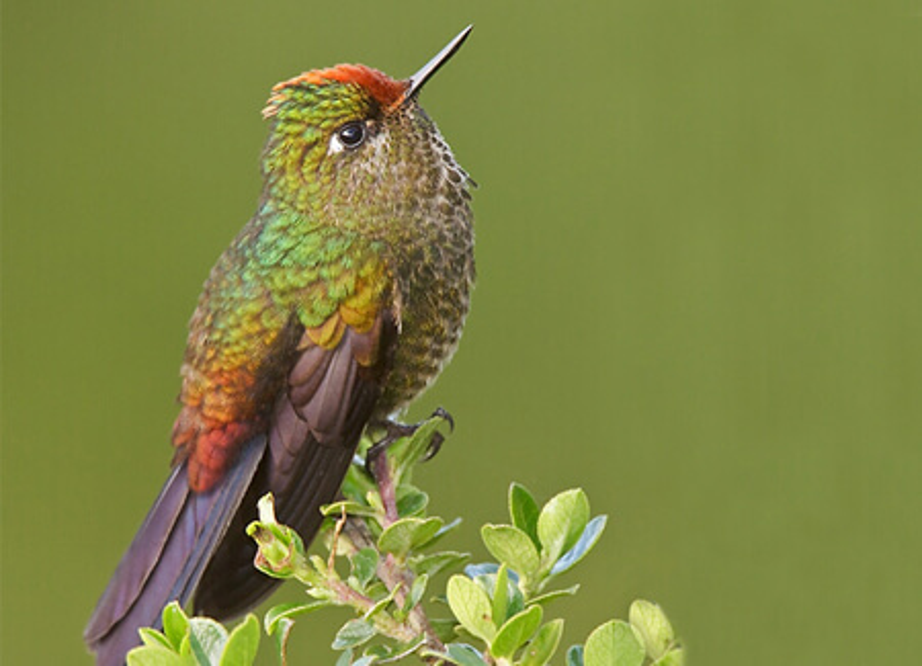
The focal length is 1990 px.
**Question:** Estimate how far from the lens pixel (339, 439) is. No need to be exact. Write numbers in words.
**Answer:** Thirty-seven centimetres.

**Question:** What distance separates the green leaf @ (562, 523) from the camera? No need to be exact. Write numbers in words.
**Answer:** Twenty-nine centimetres.

**Question:** So how far is the green leaf @ (562, 523) from pixel (410, 341)? No need to be exact. Write numbers in words.
**Answer:** Ten centimetres.

**Question:** Distance of pixel (410, 341) from the lens? No need to be exact. Write numbers in words.
**Answer:** Thirty-eight centimetres.

**Question:** Depth to pixel (390, 365), please. No need to be exact. Write numbers in words.
**Answer:** Thirty-eight centimetres.

**Question:** camera to pixel (369, 115) distance pls
No need to be exact. Write numbers in words.
**Answer:** Thirty-nine centimetres.

